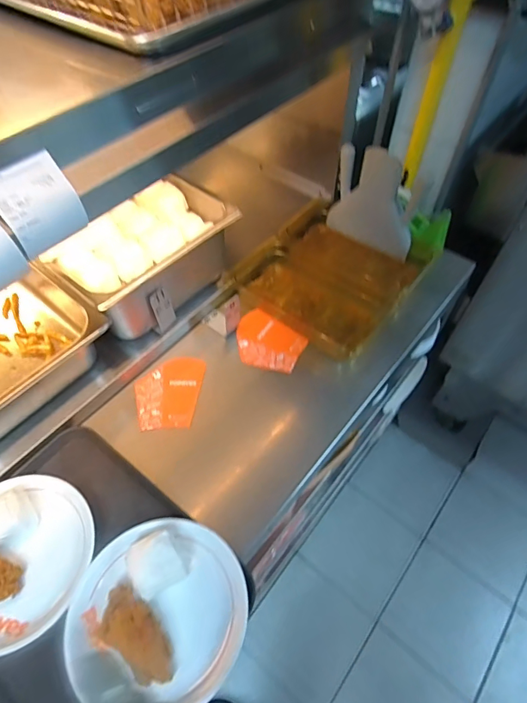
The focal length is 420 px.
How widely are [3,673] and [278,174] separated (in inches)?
42.52

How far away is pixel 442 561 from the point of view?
1.310 meters

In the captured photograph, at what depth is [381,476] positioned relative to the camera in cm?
145.3

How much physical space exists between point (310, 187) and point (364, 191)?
0.675ft

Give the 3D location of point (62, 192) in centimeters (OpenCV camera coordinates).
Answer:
(-21.6, -17.1, 45.1)

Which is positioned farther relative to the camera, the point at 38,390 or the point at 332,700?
the point at 332,700

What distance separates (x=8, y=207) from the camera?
42.4 centimetres

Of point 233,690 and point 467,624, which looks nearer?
point 233,690

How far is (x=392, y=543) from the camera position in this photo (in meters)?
1.337

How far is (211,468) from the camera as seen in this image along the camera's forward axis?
3.221ft

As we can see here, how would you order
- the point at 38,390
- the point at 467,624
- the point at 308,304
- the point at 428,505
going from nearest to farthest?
1. the point at 38,390
2. the point at 308,304
3. the point at 467,624
4. the point at 428,505

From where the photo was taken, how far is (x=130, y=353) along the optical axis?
80.7 cm

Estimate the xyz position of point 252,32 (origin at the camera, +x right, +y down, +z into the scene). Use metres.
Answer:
(-0.015, -0.436, 0.574)

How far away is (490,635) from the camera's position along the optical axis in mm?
1211

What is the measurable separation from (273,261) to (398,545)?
3.270 feet

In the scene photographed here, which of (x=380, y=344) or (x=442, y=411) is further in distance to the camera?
(x=442, y=411)

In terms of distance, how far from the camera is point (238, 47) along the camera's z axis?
1.868ft

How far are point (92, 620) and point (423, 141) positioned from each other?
1005mm

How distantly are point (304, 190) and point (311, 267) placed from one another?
0.825ft

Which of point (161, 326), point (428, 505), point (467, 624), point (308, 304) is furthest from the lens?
point (428, 505)

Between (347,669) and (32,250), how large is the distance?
1.300 meters

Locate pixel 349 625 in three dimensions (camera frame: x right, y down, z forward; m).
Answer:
(0.250, 0.792, 1.213)

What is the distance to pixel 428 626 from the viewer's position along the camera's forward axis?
1218 mm
